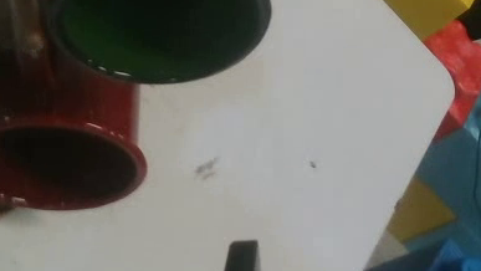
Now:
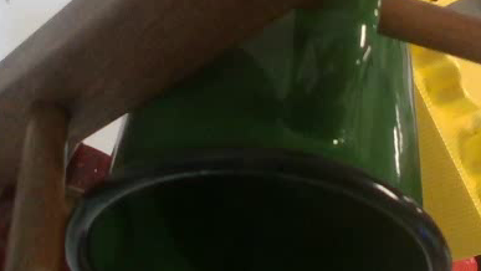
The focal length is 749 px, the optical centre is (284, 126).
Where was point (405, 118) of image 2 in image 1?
out of view
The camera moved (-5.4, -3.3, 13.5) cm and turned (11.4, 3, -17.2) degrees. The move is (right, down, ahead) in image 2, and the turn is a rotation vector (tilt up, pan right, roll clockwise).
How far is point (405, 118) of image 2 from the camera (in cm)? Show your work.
Same point in image 1: out of view, so can't triangulate
Estimated depth ≈ 17.8 cm
